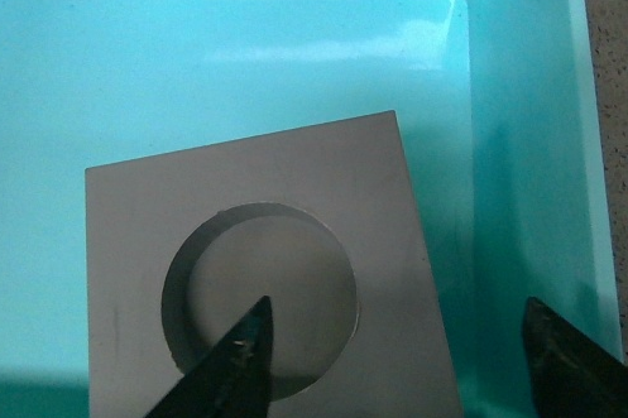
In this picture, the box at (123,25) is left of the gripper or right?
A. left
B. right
A. left
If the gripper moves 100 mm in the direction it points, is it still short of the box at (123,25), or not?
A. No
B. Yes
B. Yes
